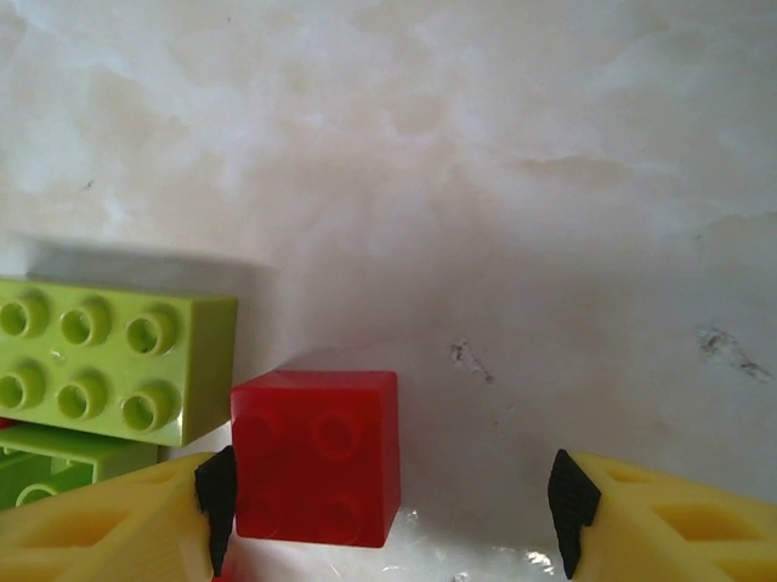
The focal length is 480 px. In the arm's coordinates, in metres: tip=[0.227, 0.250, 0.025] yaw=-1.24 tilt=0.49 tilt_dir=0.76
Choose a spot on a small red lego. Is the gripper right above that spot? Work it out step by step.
Small red lego: at (318, 455)
Spot straight below the gripper: (391, 476)
Offset right in the picture ≈ -0.014 m
Offset up in the picture ≈ 0.005 m
Picture right, in the arm's axes = (cos(yaw), sin(yaw)) = (cos(-1.24), sin(-1.24)) = (0.325, -0.946)
Picture up, in the arm's axes = (-sin(yaw), cos(yaw)) = (0.946, 0.325)
Move = offset right · picture right + offset up · picture up = -0.014 · (0.325, -0.946) + 0.005 · (0.946, 0.325) = (0.000, 0.015) m
Goal = tip + move = (0.227, 0.250) + (0.000, 0.015) = (0.227, 0.265) m
Length of the move = √(0.000² + 0.015²) = 0.015 m
Lined up (within 0.02 m)? 0.015 < 0.02, so yes
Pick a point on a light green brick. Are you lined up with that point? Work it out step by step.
Light green brick: at (117, 358)
Spot straight below the gripper: (391, 476)
Offset right in the picture ≈ -0.061 m
Offset up in the picture ≈ 0.022 m
Picture right, in the arm's axes = (cos(yaw), sin(yaw)) = (cos(-1.24), sin(-1.24)) = (0.325, -0.946)
Picture up, in the arm's axes = (-sin(yaw), cos(yaw)) = (0.946, 0.325)
Move = offset right · picture right + offset up · picture up = -0.061 · (0.325, -0.946) + 0.022 · (0.946, 0.325) = (0.001, 0.065) m
Goal = tip + move = (0.227, 0.250) + (0.001, 0.065) = (0.228, 0.315) m
Length of the move = √(0.001² + 0.065²) = 0.065 m
Lined up (within 0.02 m)? 0.065 ≥ 0.02, so no
